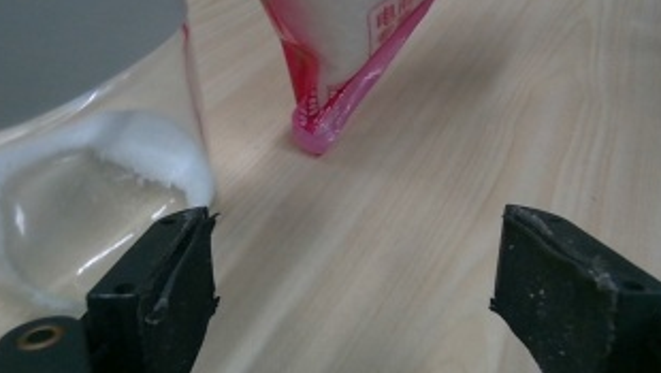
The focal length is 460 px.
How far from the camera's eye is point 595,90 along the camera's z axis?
227 millimetres

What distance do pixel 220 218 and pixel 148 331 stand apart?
9.1cm

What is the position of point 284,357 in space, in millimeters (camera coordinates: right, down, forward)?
(-12, 46, 124)

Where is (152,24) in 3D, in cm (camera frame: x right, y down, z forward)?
(-3.8, -3.4, 9.8)

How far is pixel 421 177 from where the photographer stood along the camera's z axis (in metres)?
0.176

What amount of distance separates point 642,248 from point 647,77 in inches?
4.76

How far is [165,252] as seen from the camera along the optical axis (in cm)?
7.7

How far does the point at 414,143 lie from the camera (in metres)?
0.190

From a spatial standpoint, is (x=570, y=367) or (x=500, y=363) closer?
(x=570, y=367)

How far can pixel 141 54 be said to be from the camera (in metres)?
0.098

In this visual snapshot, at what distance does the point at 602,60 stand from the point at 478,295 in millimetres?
174

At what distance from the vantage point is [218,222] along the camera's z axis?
154mm

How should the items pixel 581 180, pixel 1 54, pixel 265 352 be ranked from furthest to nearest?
pixel 581 180 → pixel 265 352 → pixel 1 54

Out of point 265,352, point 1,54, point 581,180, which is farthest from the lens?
point 581,180

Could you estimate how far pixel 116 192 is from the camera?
0.502 ft

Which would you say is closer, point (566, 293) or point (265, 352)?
point (566, 293)

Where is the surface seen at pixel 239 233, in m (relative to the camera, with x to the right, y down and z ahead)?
(-0.030, 0.016, 0.152)

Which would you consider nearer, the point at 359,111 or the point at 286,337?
the point at 286,337

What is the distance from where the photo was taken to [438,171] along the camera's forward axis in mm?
179

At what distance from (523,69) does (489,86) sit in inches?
1.08

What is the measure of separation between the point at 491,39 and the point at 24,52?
0.762 feet

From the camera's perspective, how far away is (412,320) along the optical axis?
0.135 metres

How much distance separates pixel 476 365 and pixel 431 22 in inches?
7.72
